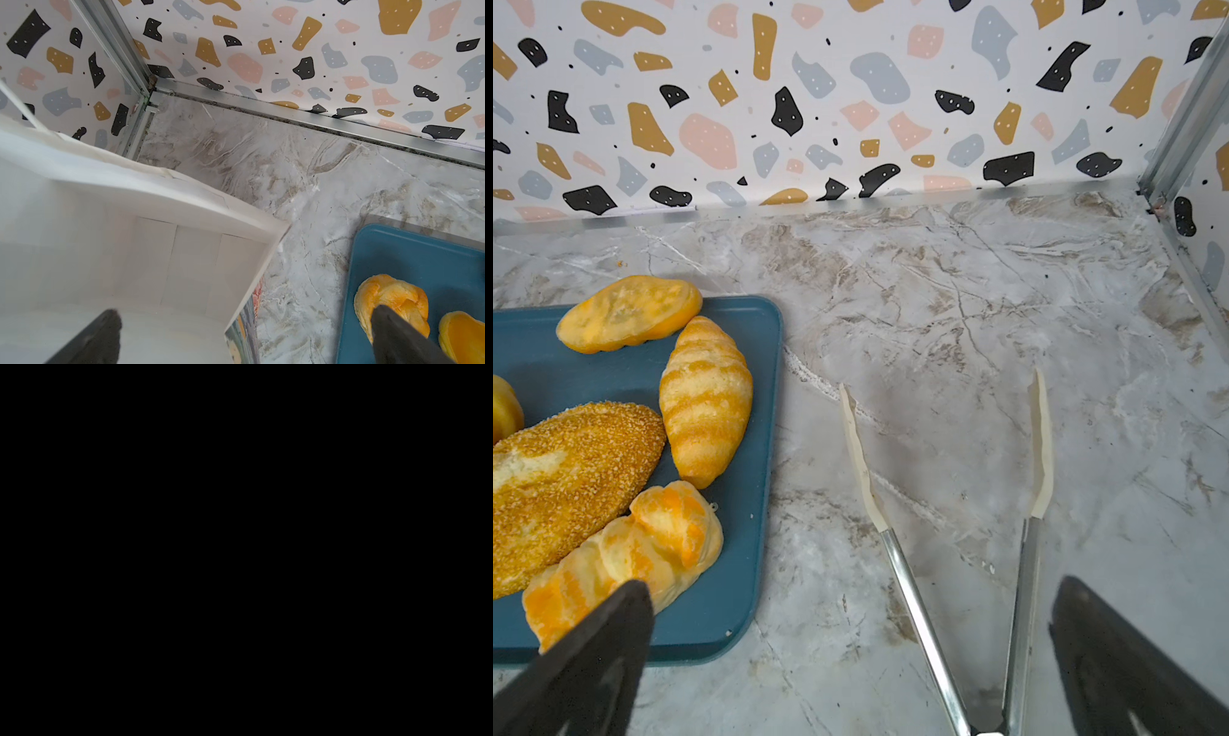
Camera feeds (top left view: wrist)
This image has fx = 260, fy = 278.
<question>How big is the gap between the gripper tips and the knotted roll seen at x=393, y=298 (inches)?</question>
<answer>11.5</answer>
